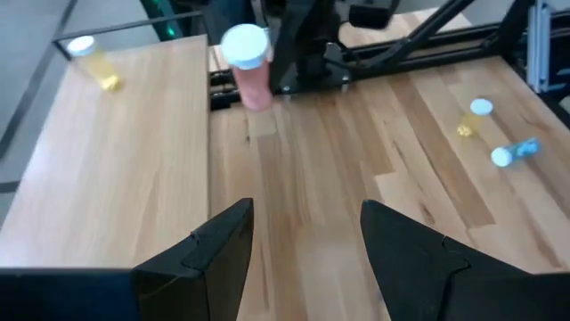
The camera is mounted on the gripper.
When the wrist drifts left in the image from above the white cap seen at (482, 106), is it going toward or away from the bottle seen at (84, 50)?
Toward.
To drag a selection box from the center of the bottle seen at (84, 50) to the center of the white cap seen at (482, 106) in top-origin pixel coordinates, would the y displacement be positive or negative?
Positive.
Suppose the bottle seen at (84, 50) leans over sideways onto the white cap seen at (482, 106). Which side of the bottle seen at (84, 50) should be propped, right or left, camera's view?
Right.
